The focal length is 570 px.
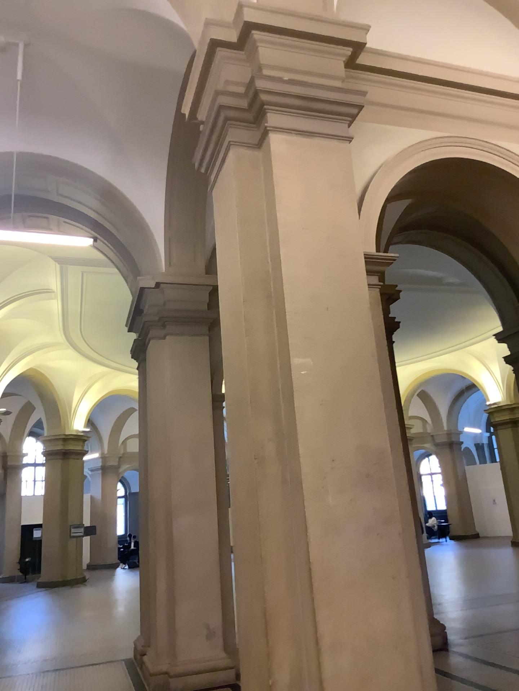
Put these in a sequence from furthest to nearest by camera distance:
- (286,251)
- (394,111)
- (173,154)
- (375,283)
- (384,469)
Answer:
(173,154), (394,111), (375,283), (286,251), (384,469)

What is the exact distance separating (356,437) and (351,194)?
1513mm

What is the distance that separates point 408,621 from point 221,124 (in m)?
3.08

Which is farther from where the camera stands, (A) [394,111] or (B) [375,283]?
(A) [394,111]

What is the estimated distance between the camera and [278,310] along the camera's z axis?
3.24 metres

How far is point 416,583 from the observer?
2902 millimetres

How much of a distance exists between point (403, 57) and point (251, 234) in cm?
181

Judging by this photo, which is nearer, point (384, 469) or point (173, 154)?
point (384, 469)

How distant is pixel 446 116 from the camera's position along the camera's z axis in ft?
13.8

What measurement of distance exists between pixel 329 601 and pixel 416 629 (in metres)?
0.47

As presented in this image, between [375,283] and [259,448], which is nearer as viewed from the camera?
[259,448]

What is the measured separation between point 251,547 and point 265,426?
24.6 inches

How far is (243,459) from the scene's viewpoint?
3.21 m

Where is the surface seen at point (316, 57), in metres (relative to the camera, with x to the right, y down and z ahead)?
(0.38, -1.84, 3.74)

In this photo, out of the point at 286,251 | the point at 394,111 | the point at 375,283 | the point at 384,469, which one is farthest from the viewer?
the point at 394,111

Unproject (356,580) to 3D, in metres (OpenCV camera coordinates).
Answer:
(0.48, 1.19, 2.81)

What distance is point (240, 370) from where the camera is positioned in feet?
11.2

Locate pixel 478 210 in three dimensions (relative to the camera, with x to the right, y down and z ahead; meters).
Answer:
(1.79, -1.04, 4.65)

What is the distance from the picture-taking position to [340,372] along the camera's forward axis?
3107 millimetres

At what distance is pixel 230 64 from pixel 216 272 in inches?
52.9

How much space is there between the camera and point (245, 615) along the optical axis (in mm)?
2875

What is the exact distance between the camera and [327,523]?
9.32 feet

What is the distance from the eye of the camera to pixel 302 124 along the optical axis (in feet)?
11.6
